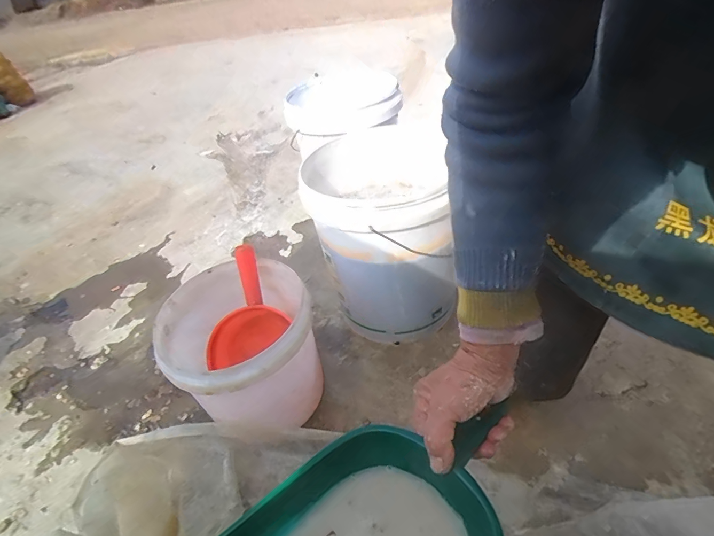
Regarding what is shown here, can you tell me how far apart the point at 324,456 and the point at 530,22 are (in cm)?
36.9

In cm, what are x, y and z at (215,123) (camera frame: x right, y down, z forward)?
(-77.2, -78.7, 215.3)

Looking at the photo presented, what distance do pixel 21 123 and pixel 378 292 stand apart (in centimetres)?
236.5

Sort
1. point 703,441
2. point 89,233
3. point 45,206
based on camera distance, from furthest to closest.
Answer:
point 45,206 > point 89,233 > point 703,441

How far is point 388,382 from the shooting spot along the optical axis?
78.6 cm

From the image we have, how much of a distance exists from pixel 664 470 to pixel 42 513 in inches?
38.95

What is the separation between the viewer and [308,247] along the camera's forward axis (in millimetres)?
1194

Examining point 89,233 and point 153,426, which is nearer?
point 153,426

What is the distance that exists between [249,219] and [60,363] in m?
0.67

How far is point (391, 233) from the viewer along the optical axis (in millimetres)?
648

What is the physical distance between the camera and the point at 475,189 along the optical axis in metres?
0.33

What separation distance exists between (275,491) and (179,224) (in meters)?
1.20

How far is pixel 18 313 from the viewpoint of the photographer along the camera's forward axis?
1036 millimetres

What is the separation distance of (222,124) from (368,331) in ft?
5.71

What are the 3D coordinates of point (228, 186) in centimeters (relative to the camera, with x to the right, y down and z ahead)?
(-51.3, -32.6, 157.6)

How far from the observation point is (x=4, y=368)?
2.964 ft

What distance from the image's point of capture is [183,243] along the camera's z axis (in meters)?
1.25

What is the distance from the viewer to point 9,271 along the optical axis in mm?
1173

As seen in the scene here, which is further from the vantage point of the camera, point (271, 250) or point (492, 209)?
point (271, 250)

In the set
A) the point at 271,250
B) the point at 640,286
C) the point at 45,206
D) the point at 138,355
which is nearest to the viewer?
the point at 640,286

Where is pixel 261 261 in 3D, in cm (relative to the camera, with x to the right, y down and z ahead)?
(-17.6, -1.2, 73.1)

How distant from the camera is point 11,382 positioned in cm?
86.9

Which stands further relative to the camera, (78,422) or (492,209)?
(78,422)
